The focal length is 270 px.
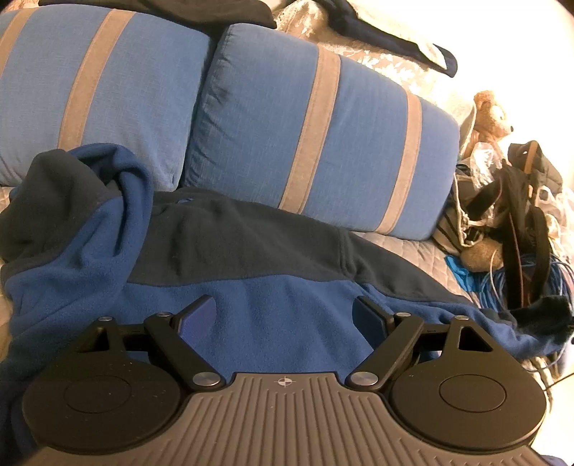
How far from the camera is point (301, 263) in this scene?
33.6 centimetres

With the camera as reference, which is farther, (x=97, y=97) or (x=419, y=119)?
(x=419, y=119)

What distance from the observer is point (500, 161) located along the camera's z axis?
0.566 metres

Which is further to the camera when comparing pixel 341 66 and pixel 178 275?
pixel 341 66

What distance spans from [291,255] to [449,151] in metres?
0.473

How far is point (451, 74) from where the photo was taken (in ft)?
1.752

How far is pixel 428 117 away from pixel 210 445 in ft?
2.025

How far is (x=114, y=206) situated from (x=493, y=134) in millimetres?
1083

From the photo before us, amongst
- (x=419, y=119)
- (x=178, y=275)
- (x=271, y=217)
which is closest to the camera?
(x=178, y=275)

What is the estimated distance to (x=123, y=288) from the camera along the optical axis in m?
0.220

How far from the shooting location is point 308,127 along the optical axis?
1.315 ft

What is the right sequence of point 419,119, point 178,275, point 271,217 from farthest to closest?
point 419,119 → point 271,217 → point 178,275

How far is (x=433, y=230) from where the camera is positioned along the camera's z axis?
0.595 meters

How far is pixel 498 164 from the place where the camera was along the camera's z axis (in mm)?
564

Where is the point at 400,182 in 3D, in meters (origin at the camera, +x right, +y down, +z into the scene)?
(0.227, -0.114, 0.491)

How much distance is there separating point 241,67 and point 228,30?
0.085 meters

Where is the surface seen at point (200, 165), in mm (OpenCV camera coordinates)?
(-135, -116, 390)

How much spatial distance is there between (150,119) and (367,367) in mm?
396

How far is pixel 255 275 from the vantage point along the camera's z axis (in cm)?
28.0

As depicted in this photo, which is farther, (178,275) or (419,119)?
(419,119)

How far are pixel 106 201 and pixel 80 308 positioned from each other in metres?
0.099

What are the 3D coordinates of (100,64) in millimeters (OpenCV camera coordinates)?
(-271, -255, 251)

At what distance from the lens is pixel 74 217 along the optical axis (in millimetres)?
188
